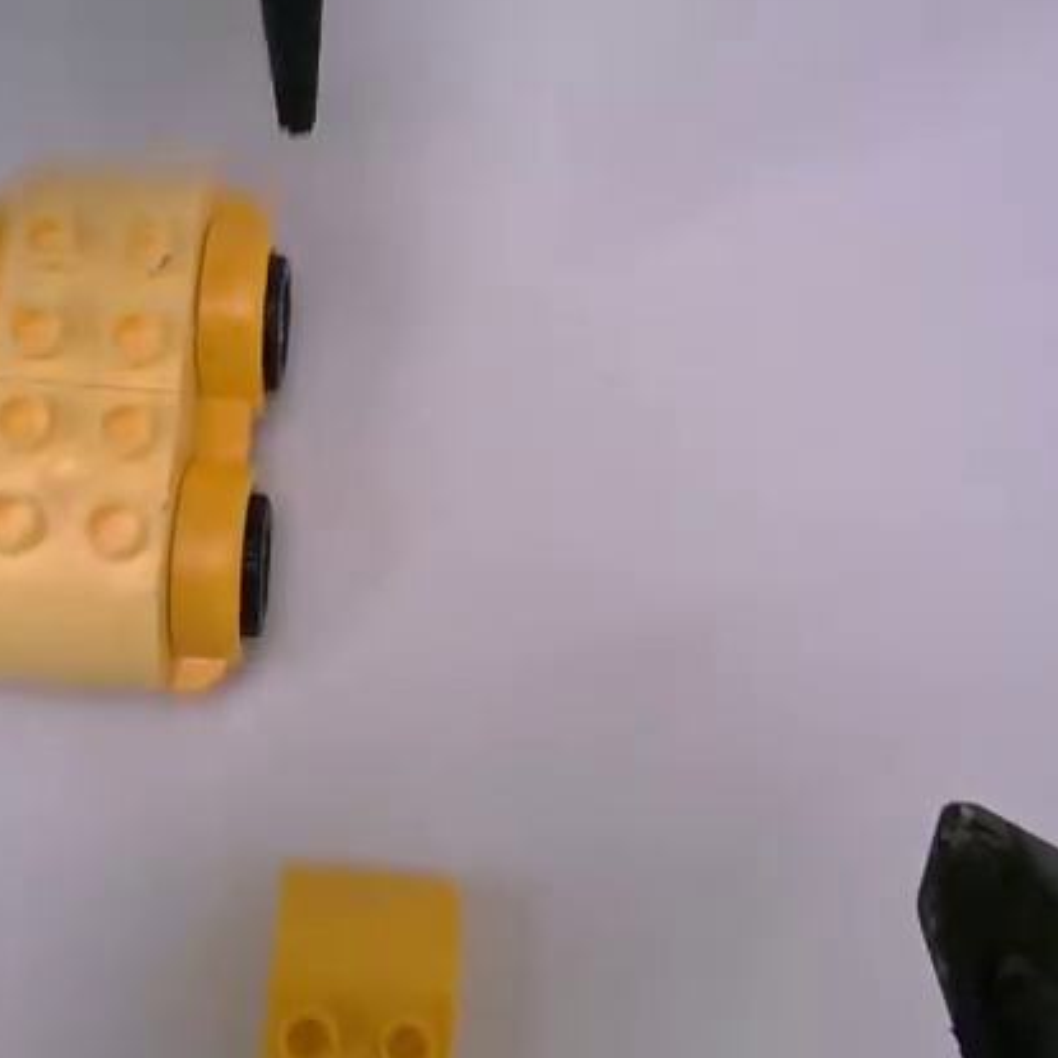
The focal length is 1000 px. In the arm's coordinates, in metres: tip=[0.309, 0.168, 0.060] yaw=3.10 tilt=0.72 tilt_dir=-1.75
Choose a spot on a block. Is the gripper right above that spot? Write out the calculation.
Block: pixel (358, 975)
Where the gripper would land: (381, 818)
Gap right in the image ≈ -0.005 m
Gap up in the image ≈ -0.023 m
Image right, in the arm's axes = (cos(yaw), sin(yaw)) = (cos(3.10), sin(3.10)) = (-0.999, 0.042)
Image up, in the arm's axes = (-sin(yaw), cos(yaw)) = (-0.042, -0.999)
Move = gap right × image right + gap up × image up = -0.005 × (-0.999, 0.042) + (-0.023) × (-0.042, -0.999) = (0.006, 0.023) m
Goal = tip + move = (0.309, 0.168) + (0.006, 0.023) = (0.315, 0.191) m
Distance to move = √(0.006² + 0.023²) = 0.024 m
Lined up (within 0.02 m)? 0.024 ≥ 0.02, so no
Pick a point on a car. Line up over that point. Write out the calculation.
Car: pixel (77, 424)
Where the gripper would land: (381, 818)
Gap right in the image ≈ -0.052 m
Gap up in the image ≈ 0.063 m
Image right, in the arm's axes = (cos(yaw), sin(yaw)) = (cos(3.10), sin(3.10)) = (-0.999, 0.042)
Image up, in the arm's axes = (-sin(yaw), cos(yaw)) = (-0.042, -0.999)
Move = gap right × image right + gap up × image up = -0.052 × (-0.999, 0.042) + 0.063 × (-0.042, -0.999) = (0.049, -0.065) m
Goal = tip + move = (0.309, 0.168) + (0.049, -0.065) = (0.358, 0.103) m
Distance to move = √(0.049² + (-0.065)²) = 0.081 m
Already lined up (within 0.02 m)? 0.081 ≥ 0.02, so no
